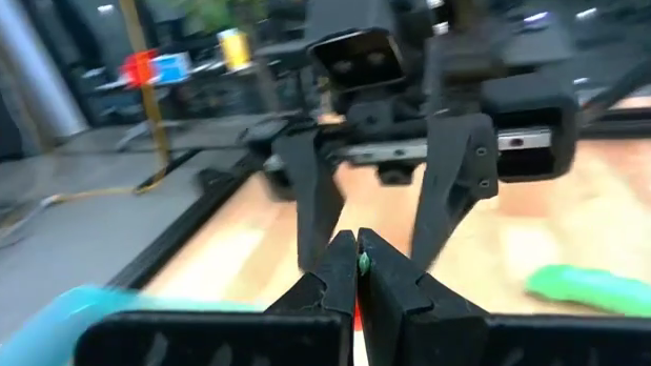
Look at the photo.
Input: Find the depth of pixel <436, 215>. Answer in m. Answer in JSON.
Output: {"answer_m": 0.154}
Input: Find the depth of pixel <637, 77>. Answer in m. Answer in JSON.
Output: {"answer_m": 0.476}
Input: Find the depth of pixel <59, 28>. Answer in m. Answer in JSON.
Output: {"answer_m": 3.814}
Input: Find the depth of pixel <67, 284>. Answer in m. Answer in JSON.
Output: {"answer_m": 1.850}
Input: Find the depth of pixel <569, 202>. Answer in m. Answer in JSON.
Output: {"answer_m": 0.399}
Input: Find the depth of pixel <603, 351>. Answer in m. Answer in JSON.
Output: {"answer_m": 0.035}
